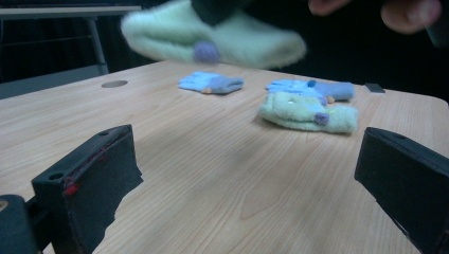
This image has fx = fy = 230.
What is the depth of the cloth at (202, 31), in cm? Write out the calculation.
Actual span ≈ 11.7 cm
Endpoints: (121, 25), (302, 40)
Span in the image = √((302 - 121)² + (40 - 25)²) = 182 px
Depth = focal length · actual span / span in the image = 230 · 11.7 / 182 = 14.8 cm
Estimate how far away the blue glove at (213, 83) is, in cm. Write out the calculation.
Actual span ≈ 12.1 cm
Endpoints: (179, 83), (243, 83)
Span in the image = 243 - 179 = 64 px
Depth = focal length · actual span / span in the image = 230 · 12.1 / 64 = 43.5 cm
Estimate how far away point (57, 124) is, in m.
0.304
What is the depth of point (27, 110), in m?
0.347
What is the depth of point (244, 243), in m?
0.147
